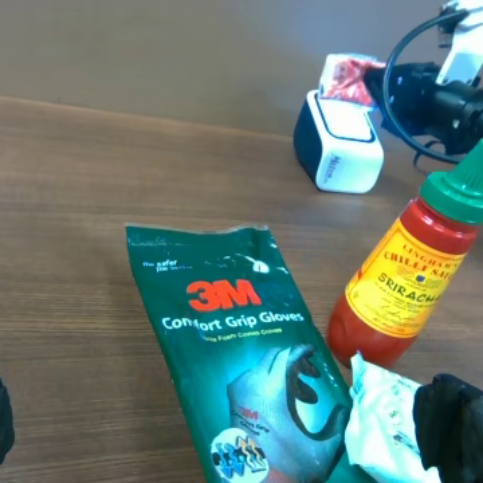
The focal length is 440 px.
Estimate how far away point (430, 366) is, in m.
0.35
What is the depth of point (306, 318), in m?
0.34
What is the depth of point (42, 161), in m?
0.46
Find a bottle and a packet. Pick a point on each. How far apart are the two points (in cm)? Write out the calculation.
Bottle: at (396, 287), depth ≈ 29.5 cm
Packet: at (255, 376), depth ≈ 28.2 cm
Gap across the image ≈ 11.2 cm
Depth gap = 29.5 − 28.2 = 1.3 cm
Straight-line distance = √(gap across the image² + depth gap²) = √(11.2² + 1.3²) = 11.3 cm
